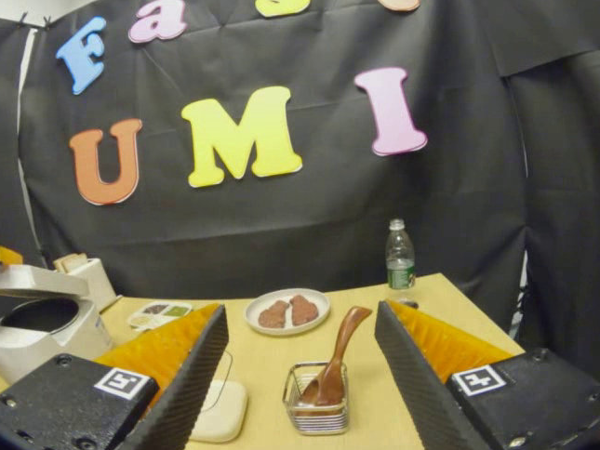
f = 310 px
Operator: Judging by depth only, is the spot at (516, 82) nearer to the viewer than the spot at (118, 53)?
Robot: yes
Operator: how far away is the spot at (61, 116) from the camera in this shot
In cm, please. Just the number.
Robot: 76.3
Operator: Assess if the spot at (412, 6) is at a larger distance from the camera than the spot at (307, 333).
Robot: yes
Operator: Please estimate how far the spot at (516, 82) lies from the spot at (118, 53). In cm, please. Just the number.
Robot: 134.3
Operator: Does the spot at (456, 107) lie beyond 100 centimeters of the camera?
Robot: no
Operator: How far away does the spot at (156, 46) sit from the point where this was shot? In cm, please. Just the number.
Robot: 74.7
